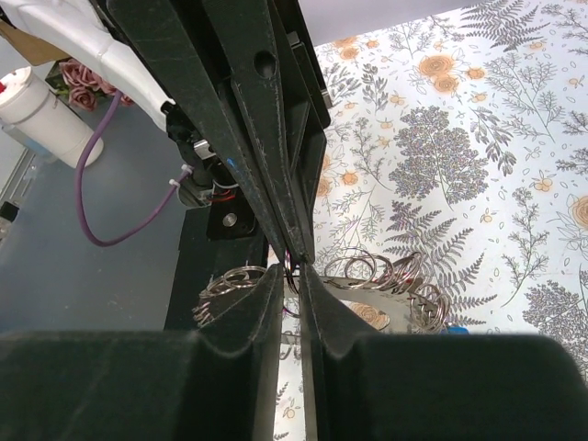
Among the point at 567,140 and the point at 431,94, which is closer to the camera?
the point at 567,140

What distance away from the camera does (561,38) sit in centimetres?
45.5

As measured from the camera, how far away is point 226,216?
47.5cm

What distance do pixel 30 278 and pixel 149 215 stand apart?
0.219 metres

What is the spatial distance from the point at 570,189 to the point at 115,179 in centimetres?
63.5

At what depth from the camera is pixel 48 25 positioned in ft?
1.185

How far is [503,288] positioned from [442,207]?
0.103 meters

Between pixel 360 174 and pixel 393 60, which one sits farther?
pixel 393 60

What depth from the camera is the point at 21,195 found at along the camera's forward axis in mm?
682

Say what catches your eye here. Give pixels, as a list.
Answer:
- keyring [390, 271]

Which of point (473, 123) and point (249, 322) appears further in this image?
point (473, 123)

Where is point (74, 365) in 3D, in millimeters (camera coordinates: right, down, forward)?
(-20, 13, 32)

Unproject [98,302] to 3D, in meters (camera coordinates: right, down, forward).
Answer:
(-0.264, 0.106, 0.484)

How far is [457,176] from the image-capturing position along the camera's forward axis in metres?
0.404

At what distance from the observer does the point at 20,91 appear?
52.6 cm

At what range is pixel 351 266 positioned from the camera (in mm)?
390

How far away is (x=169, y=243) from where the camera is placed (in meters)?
0.497

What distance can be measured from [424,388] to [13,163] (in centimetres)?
94.0
